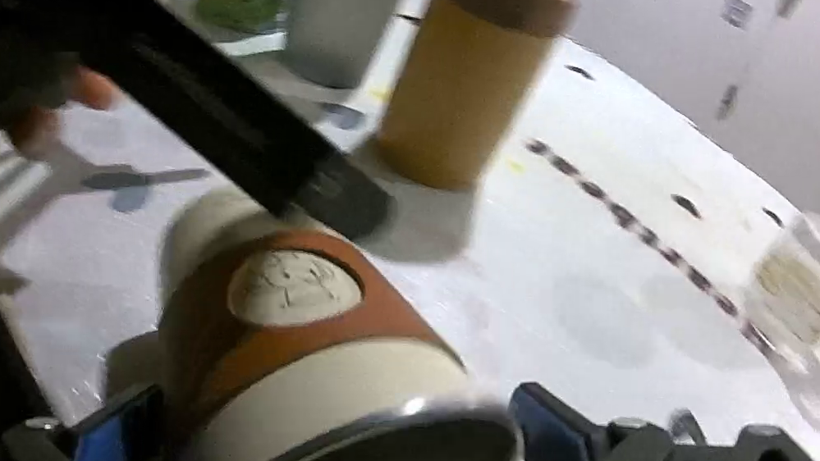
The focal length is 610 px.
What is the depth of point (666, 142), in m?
0.55
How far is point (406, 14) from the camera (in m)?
0.57
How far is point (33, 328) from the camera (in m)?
0.19
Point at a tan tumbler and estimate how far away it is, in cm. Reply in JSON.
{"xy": [495, 17], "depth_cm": 26.9}
